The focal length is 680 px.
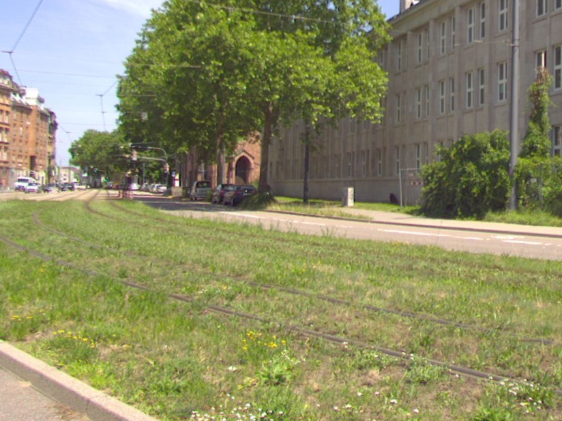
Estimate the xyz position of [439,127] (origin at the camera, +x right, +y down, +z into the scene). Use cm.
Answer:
(940, -480, 3919)

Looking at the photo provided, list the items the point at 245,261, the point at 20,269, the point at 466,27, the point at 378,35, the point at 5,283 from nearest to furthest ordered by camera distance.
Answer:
1. the point at 5,283
2. the point at 20,269
3. the point at 245,261
4. the point at 466,27
5. the point at 378,35

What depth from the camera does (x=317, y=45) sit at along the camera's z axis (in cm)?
4172

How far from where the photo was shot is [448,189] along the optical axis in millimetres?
25893

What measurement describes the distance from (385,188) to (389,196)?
0.86 m

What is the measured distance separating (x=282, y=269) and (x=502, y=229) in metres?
11.6

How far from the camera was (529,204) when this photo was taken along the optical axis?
23.1 m

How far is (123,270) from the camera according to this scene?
409 inches

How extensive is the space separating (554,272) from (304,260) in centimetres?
431

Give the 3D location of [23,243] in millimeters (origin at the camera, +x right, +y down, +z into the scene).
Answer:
(-5371, 648, 15722)

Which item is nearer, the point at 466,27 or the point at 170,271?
the point at 170,271

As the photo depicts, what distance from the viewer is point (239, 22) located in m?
39.5

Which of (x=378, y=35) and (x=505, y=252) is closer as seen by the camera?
(x=505, y=252)

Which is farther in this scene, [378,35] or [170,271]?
[378,35]

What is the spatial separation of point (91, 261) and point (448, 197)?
16.9 meters

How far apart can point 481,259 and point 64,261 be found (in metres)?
7.40

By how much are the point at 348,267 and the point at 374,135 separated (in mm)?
39202

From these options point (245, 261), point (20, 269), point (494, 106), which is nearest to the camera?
point (20, 269)

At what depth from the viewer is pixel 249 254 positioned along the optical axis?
13.2 metres

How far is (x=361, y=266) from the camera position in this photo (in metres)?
11.2

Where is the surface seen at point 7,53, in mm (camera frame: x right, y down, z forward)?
(-9056, -5207, 24431)

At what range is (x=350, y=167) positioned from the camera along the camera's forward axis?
54.4 metres

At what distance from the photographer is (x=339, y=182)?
56063 mm
